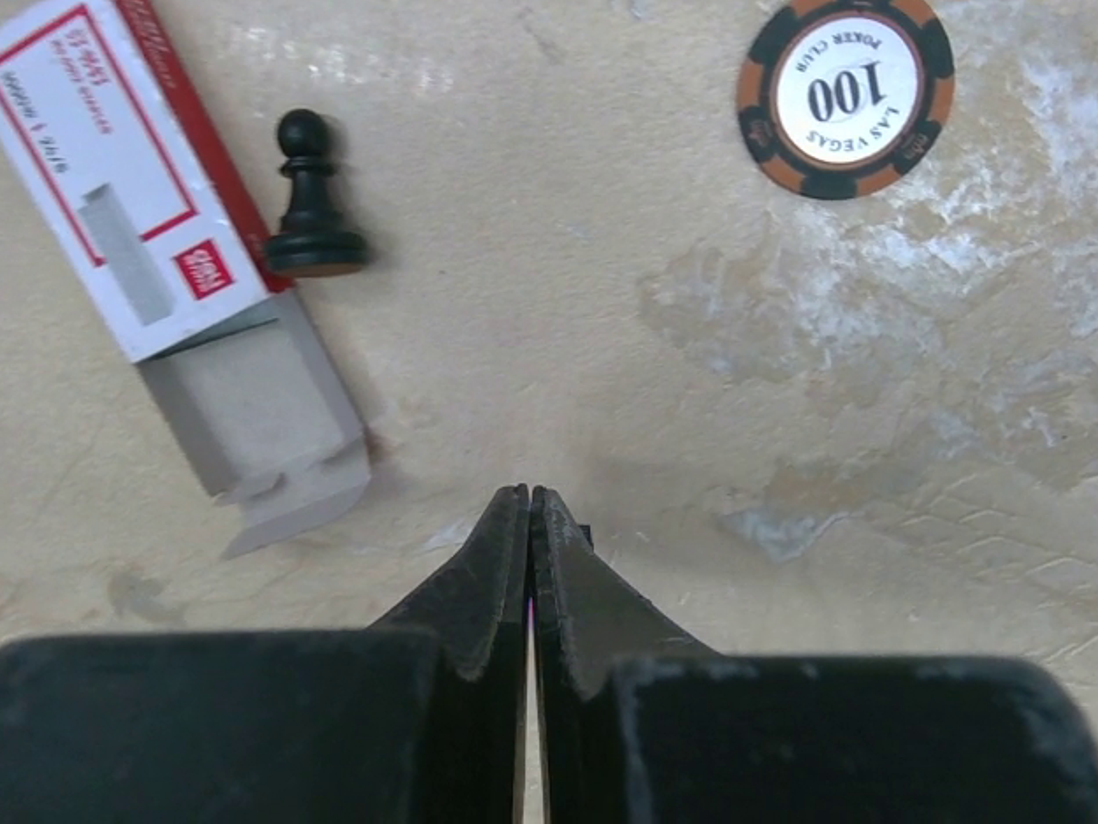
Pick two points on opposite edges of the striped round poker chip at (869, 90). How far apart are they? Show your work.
True size ≈ 4.0 cm
Endpoints: (738, 90), (954, 90)
Size in the image = 954 − 738 = 216 px
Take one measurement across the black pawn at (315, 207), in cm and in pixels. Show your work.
True size ≈ 3.3 cm
Endpoints: (315, 113), (315, 276)
Size in the image = 276 − 113 = 163 px
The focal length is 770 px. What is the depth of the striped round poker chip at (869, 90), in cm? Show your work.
Distance = focal length × true size ÷ size in the image = 770 × 4.0 ÷ 216 = 14.3 cm
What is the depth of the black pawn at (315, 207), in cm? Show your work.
Distance = focal length × true size ÷ size in the image = 770 × 3.3 ÷ 163 = 15.6 cm
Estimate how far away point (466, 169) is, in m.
0.158
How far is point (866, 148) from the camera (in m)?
0.147
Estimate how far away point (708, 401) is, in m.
0.168
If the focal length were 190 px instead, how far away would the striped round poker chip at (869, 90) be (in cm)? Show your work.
Distance = focal length × true size ÷ size in the image = 190 × 4.0 ÷ 216 = 3.5 cm
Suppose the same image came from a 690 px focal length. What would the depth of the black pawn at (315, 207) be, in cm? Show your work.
Distance = focal length × true size ÷ size in the image = 690 × 3.3 ÷ 163 = 14.0 cm
